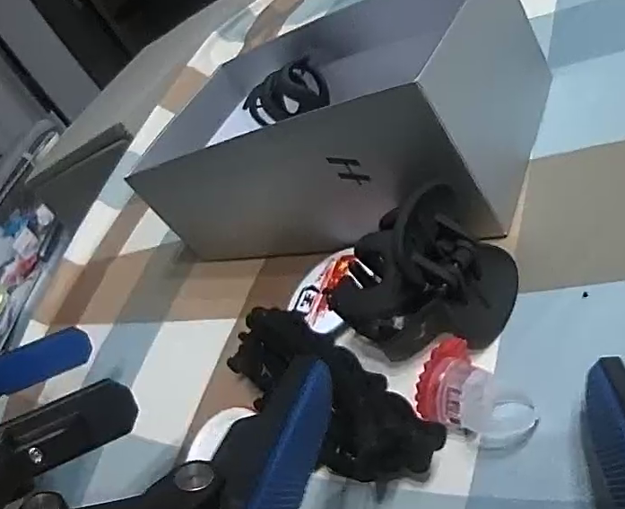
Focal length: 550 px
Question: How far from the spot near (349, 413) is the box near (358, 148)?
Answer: About 0.081 metres.

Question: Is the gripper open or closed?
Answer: It is open

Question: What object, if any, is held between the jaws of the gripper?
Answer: No object is held

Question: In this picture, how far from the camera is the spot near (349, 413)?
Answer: About 0.146 metres.

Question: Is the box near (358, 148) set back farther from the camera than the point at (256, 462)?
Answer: Yes.

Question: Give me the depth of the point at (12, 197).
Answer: About 1.606 metres.

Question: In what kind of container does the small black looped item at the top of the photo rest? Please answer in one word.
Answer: Box

